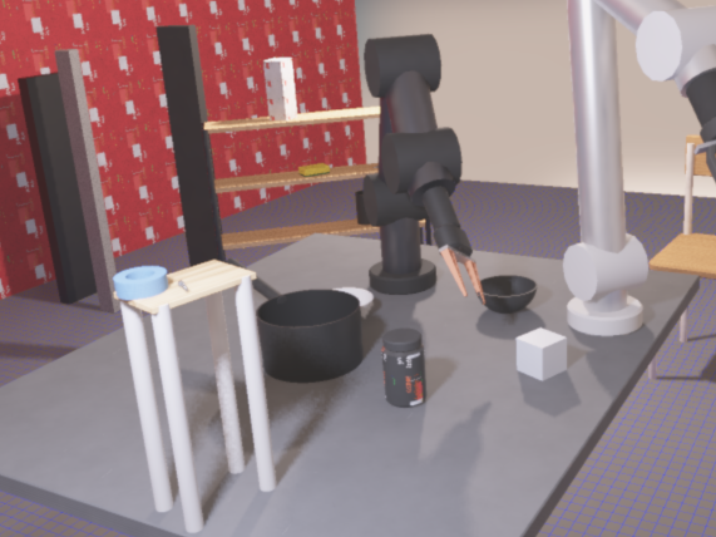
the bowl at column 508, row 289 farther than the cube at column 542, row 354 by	0.3 metres
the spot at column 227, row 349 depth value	1.1 metres
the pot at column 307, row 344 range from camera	1.4 metres
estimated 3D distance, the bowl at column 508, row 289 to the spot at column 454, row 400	0.4 metres
